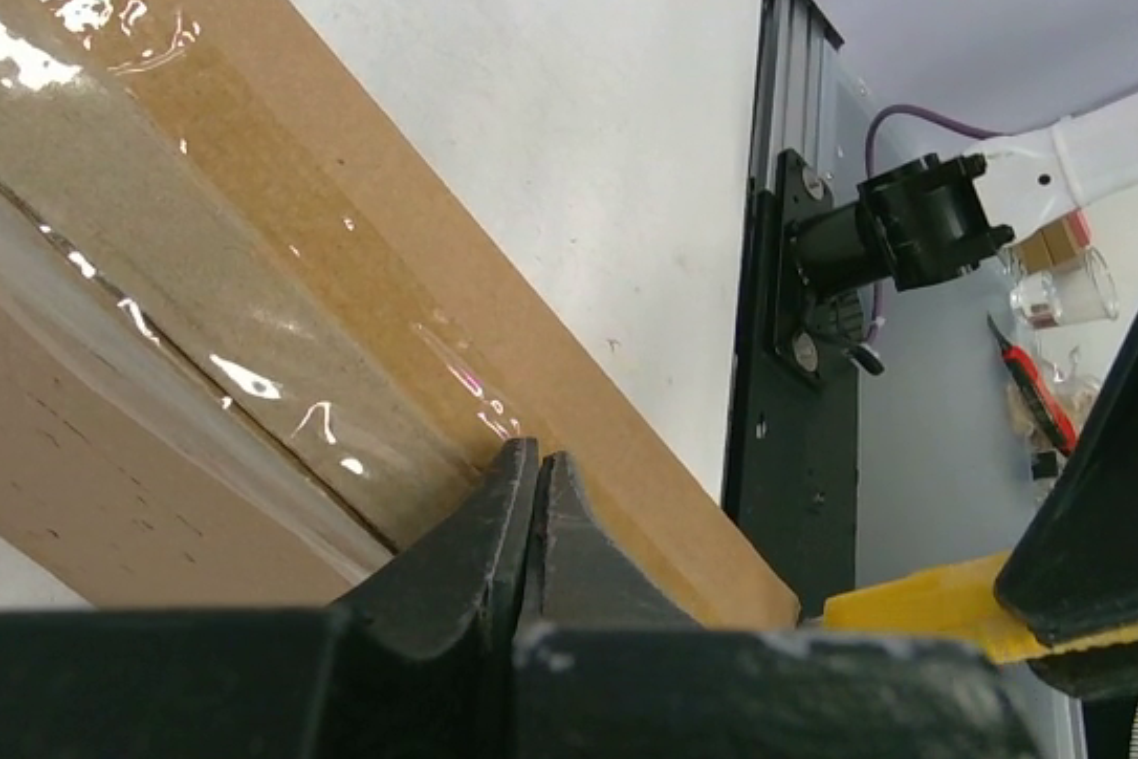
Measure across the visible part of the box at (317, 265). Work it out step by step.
Real span ≈ 7.4 cm
Edges: (138, 420), (429, 170)
Apparent span = √((429 − 138)² + (420 − 170)²) = 384 px
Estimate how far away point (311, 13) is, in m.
0.37
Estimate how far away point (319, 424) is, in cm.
13.7
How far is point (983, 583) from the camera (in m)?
0.17
